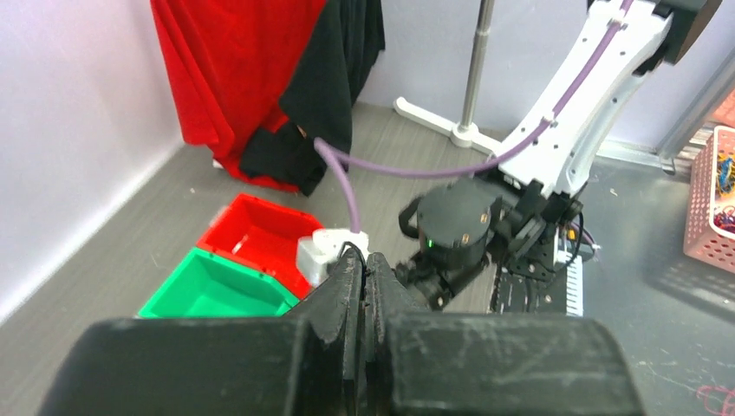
### What is the depth value of the spot at column 568, row 237 in centimeters? Number only.
66.2

### Which one is more in the foreground, the spot at column 393, row 63 or the spot at column 108, row 138?
spot at column 108, row 138

### depth from camera for the spot at column 684, row 164
I need it in centimeters. Number only.
77.6

### In three-dimensional space, how far apart are the spot at column 568, row 237 and the spot at column 684, row 164 in centimeters? Number only.
35.9

### depth of the spot at column 614, row 282
I need it in centimeters. Number only.
60.7

### which is nearer, the spot at column 193, row 169 or the spot at column 638, row 256
spot at column 638, row 256

### What's the length of the vector from the spot at column 193, row 169 to the spot at column 614, row 282 in centimeters? Number only.
81.8

### Find the real distance, not the image one, between the spot at column 638, row 256 and the spot at column 108, row 138. I need it in centimeters. Number only.
97.6

